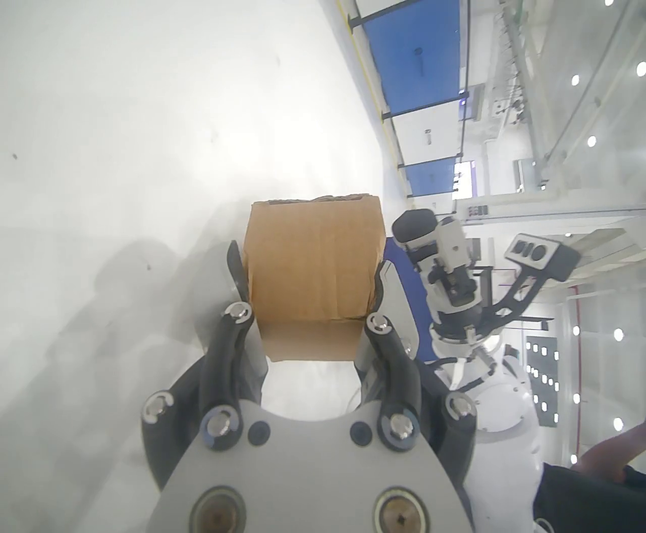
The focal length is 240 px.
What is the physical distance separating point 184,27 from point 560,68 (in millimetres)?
7014

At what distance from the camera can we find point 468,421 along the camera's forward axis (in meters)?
0.068

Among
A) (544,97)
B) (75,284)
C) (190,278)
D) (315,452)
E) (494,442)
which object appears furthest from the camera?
(544,97)

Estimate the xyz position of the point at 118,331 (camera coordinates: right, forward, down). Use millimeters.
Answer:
(-93, 111, 31)

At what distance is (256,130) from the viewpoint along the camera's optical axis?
20.2 cm

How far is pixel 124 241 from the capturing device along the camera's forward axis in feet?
0.375

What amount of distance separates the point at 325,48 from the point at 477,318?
1.355ft

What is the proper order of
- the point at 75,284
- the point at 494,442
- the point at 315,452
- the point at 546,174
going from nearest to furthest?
the point at 315,452, the point at 75,284, the point at 494,442, the point at 546,174

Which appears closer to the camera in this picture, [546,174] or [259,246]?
[259,246]

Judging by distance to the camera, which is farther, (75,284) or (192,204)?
(192,204)

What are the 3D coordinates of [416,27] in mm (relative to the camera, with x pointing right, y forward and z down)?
(1078, 2361, -2522)

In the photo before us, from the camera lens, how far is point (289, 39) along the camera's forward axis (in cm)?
25.0

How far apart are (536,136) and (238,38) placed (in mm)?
7012

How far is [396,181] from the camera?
4.430 meters

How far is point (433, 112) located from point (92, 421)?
447.8 cm

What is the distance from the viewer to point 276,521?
0.044 meters

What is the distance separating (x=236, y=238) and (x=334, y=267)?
93 millimetres

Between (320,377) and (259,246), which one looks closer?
(259,246)

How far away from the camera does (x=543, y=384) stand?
4853mm

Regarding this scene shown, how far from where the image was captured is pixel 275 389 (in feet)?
0.723

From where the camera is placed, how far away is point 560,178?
457.4 centimetres

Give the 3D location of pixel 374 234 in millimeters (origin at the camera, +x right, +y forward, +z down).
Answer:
(32, 127, -17)

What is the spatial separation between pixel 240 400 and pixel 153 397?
1.04 inches
